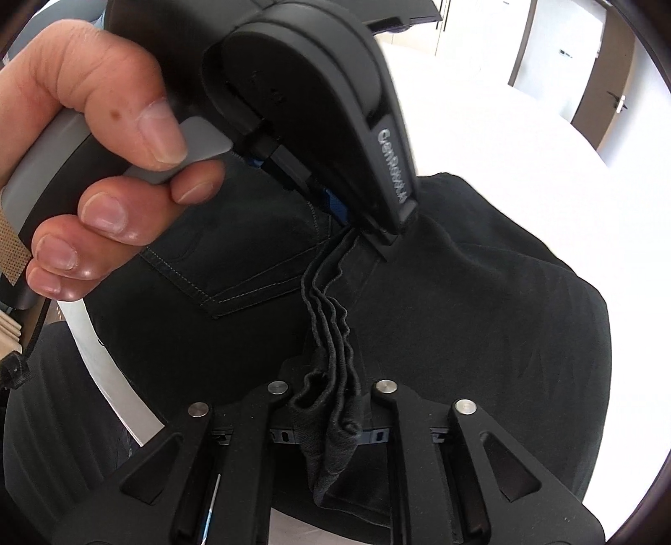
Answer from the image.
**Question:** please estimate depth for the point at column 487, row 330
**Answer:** 5.3 inches

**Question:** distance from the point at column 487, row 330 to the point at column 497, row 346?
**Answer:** 0.5 inches

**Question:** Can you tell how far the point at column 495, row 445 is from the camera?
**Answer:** 1.9 inches

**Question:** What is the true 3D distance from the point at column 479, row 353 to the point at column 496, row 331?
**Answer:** 0.8 inches

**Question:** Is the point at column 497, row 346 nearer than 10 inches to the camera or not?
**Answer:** yes

